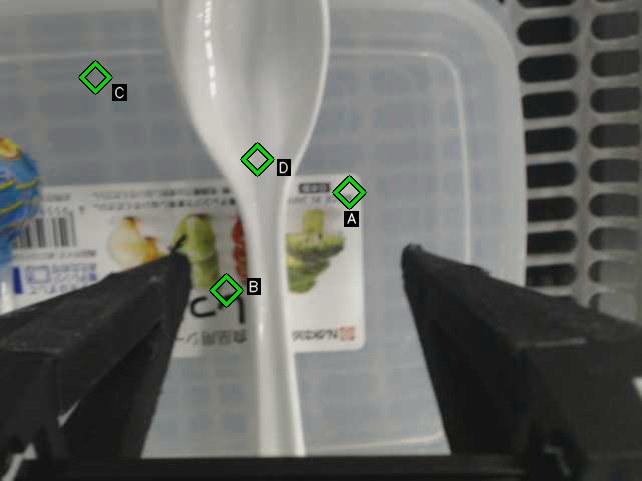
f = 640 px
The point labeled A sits 18 centimetres from the camera.
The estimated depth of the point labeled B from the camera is 19 centimetres.
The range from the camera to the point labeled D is 17 centimetres.
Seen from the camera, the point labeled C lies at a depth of 18 centimetres.
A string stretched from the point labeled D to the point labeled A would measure 3 centimetres.
